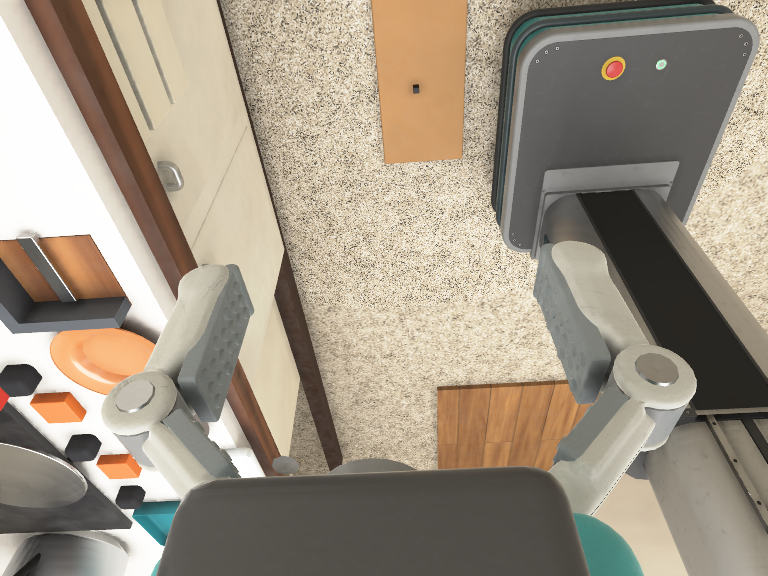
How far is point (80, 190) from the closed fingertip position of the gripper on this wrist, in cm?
45.5

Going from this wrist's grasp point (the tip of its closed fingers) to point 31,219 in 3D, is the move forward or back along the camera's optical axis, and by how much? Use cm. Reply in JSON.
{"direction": "forward", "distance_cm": 36.4}

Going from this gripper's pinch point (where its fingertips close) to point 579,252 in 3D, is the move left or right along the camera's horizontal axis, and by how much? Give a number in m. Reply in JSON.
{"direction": "right", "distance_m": 0.041}

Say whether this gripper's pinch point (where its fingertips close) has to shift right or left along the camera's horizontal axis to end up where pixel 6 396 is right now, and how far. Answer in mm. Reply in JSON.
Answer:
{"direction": "left", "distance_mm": 327}

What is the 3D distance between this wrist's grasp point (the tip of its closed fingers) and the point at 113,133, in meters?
0.449

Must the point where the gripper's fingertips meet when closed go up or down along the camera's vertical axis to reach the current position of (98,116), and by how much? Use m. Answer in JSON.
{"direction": "up", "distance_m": 0.154}

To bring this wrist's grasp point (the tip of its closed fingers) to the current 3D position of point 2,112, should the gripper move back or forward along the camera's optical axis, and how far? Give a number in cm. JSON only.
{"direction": "forward", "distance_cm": 29.1}

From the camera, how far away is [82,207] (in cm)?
47.5

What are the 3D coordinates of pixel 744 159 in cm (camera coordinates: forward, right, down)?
(147.1, 107.6, -38.3)

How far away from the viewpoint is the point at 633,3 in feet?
3.595

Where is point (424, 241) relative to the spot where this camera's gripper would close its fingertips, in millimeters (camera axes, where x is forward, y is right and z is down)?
(1552, 136, -155)

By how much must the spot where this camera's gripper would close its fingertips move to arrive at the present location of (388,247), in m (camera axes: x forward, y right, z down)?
(1.569, 0.014, -0.136)

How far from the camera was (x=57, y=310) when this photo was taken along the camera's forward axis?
1.785ft

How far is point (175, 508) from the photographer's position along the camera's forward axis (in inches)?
35.20

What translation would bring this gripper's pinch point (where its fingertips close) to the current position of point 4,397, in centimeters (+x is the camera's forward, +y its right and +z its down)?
(30.3, -32.7, 9.7)

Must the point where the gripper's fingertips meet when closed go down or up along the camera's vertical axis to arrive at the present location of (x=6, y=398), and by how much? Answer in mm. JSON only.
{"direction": "down", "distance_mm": 98}

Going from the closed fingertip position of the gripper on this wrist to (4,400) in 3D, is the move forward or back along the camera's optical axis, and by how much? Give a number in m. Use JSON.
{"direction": "forward", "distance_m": 0.303}
